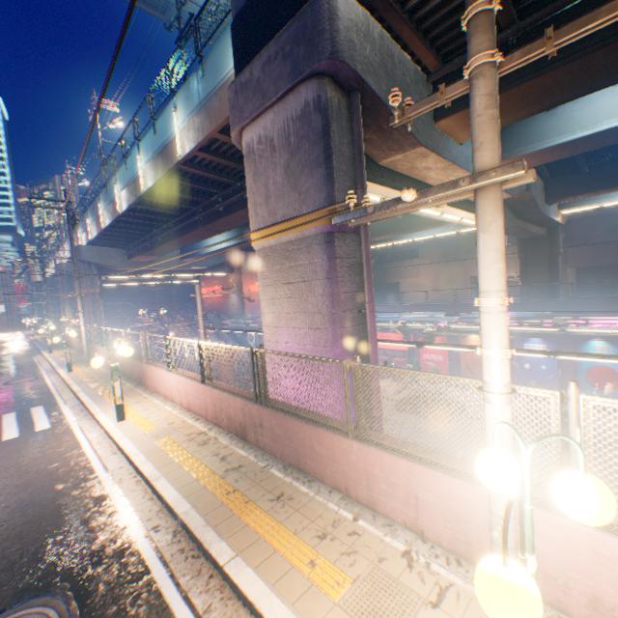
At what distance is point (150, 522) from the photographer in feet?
16.5

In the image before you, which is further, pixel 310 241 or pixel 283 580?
pixel 310 241

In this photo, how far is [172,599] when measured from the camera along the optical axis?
3.74 m

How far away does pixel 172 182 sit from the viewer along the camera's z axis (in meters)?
15.6

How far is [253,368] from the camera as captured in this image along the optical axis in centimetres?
645

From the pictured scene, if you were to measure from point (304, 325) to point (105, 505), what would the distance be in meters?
5.19

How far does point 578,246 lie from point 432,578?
44693 millimetres

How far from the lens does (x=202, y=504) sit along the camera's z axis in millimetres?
5086

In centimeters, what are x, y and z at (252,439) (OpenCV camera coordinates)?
(-125, 290, 685)

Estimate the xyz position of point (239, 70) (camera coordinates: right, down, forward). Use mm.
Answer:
(-1873, -6457, 8383)

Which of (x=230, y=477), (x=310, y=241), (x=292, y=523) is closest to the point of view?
(x=292, y=523)

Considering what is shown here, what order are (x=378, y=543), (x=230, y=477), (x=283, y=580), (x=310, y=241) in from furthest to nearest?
(x=310, y=241) > (x=230, y=477) > (x=378, y=543) > (x=283, y=580)

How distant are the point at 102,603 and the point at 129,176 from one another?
20.1 m

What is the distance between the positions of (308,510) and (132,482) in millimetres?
3856

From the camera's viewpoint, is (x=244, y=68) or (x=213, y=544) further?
(x=244, y=68)

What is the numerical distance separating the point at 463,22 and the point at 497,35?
7.61 meters

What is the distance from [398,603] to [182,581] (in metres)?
2.68

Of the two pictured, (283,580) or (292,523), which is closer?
(283,580)

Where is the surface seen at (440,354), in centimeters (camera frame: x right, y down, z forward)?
(1154, 401, 2705)

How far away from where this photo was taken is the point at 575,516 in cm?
178

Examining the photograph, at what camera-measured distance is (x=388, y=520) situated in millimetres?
4355

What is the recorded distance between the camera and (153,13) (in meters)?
22.8

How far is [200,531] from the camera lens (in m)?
4.50
